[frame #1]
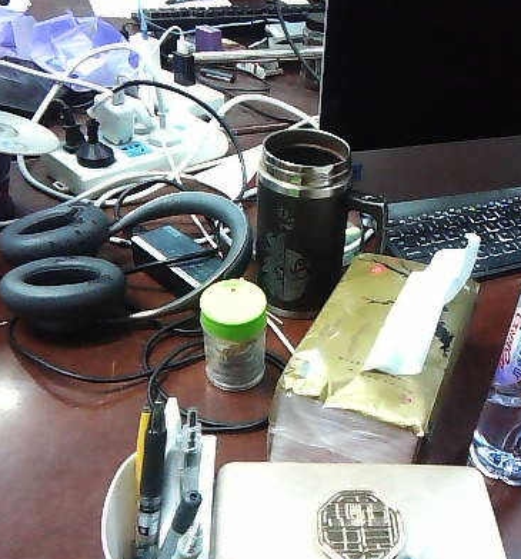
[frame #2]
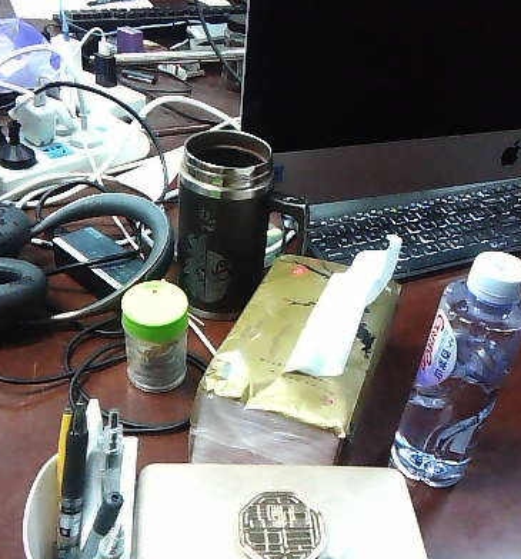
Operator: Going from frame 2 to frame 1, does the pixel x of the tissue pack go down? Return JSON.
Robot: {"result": "no"}
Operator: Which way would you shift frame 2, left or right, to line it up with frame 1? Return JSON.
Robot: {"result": "right"}
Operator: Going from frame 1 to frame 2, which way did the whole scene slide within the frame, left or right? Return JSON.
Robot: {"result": "left"}
